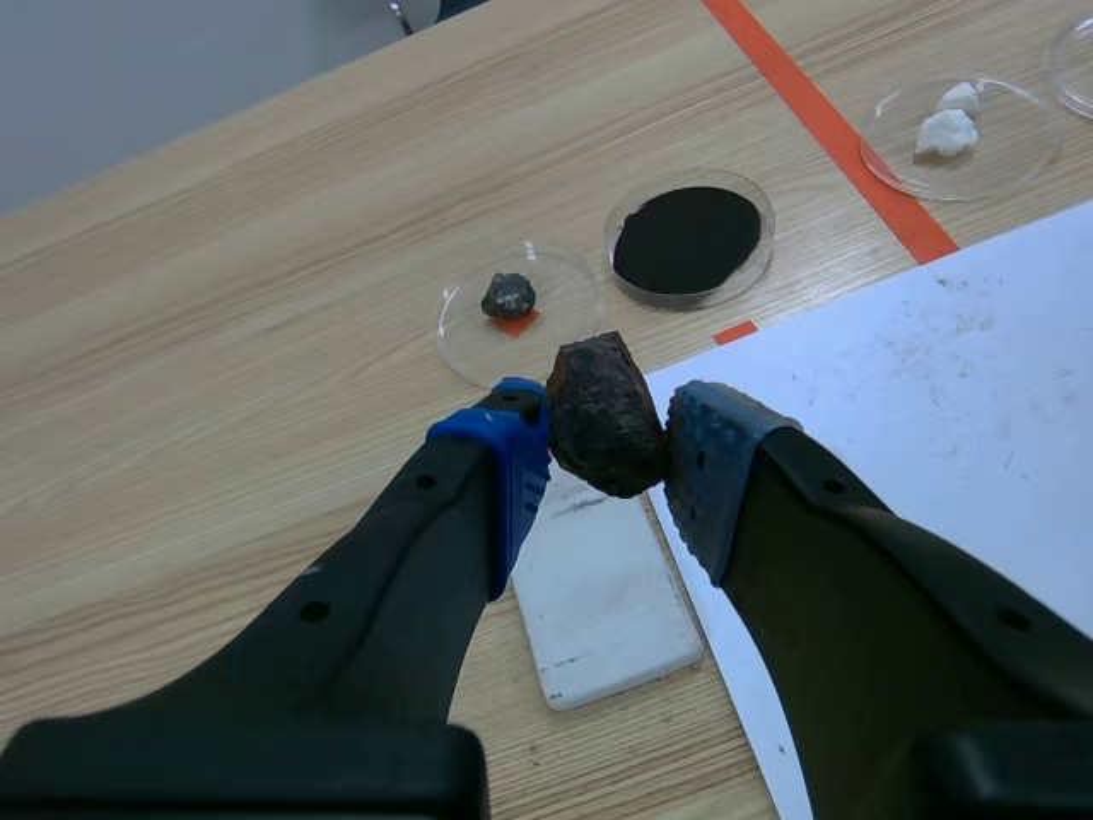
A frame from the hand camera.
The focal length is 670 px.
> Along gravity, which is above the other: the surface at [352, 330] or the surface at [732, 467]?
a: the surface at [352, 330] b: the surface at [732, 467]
b
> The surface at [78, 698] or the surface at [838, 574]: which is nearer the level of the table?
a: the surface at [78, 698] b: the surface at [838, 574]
a
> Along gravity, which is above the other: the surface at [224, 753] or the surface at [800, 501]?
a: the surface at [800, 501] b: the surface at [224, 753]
b
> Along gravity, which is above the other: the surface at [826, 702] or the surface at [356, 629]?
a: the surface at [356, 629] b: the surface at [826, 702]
a
